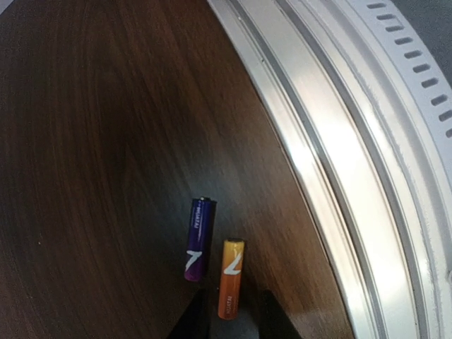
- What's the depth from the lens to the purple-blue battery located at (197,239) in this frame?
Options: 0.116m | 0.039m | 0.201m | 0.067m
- 0.116m
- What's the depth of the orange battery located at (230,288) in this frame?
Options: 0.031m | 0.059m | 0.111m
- 0.111m
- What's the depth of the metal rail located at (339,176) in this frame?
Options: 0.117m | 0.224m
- 0.117m
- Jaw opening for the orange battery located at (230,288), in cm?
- 1.0cm
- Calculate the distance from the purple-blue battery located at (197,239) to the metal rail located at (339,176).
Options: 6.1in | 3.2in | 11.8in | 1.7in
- 3.2in
